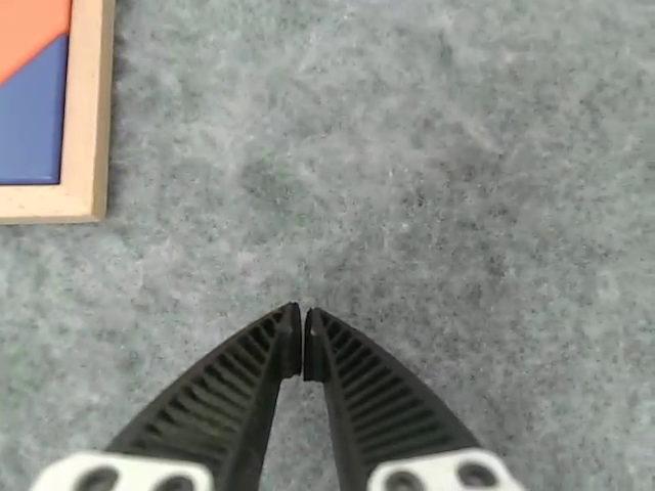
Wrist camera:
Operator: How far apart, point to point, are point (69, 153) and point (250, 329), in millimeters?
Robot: 80 millimeters
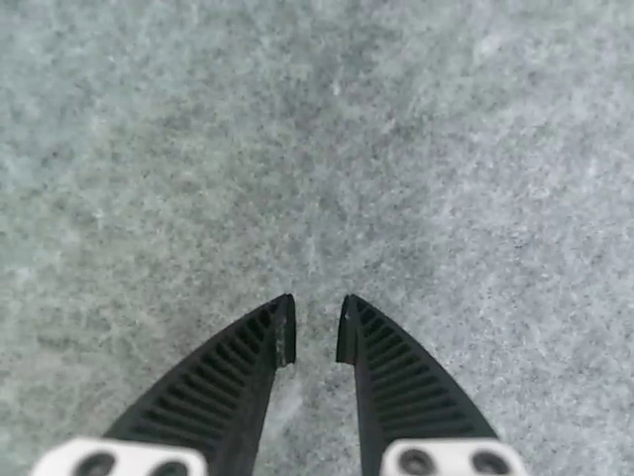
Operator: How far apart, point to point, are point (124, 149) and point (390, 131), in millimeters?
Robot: 74 millimeters
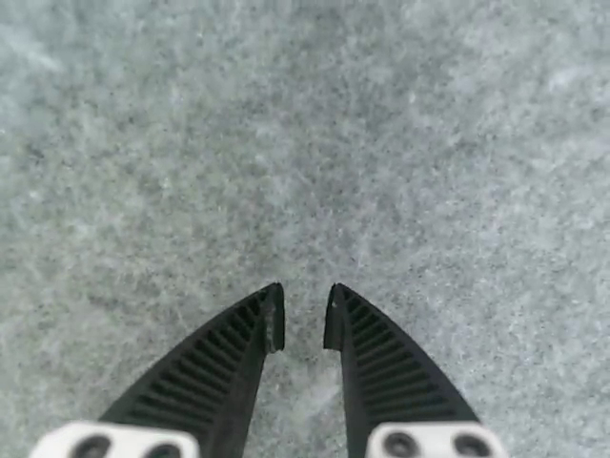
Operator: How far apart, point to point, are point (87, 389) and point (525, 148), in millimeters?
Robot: 148 millimeters
